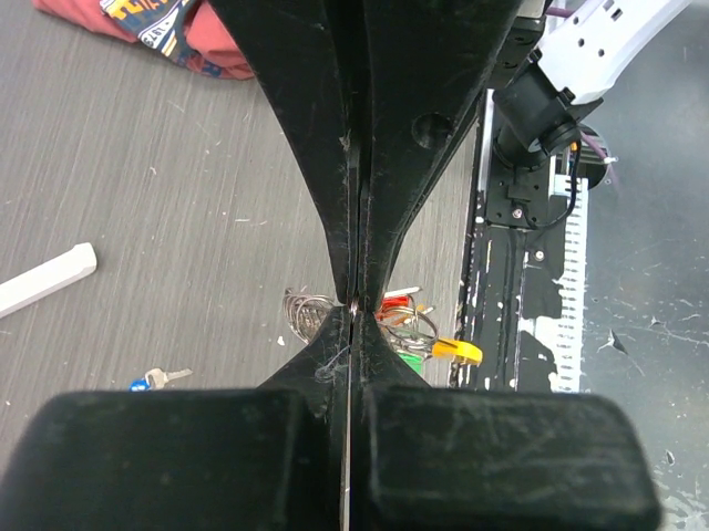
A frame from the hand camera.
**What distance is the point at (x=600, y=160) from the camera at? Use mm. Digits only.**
510

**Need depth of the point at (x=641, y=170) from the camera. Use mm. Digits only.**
511

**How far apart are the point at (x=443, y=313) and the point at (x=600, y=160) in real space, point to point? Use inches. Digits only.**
10.4

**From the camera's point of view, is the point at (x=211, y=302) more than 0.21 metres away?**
yes

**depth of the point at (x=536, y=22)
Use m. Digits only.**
0.096

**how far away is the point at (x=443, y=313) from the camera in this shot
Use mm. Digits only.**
487

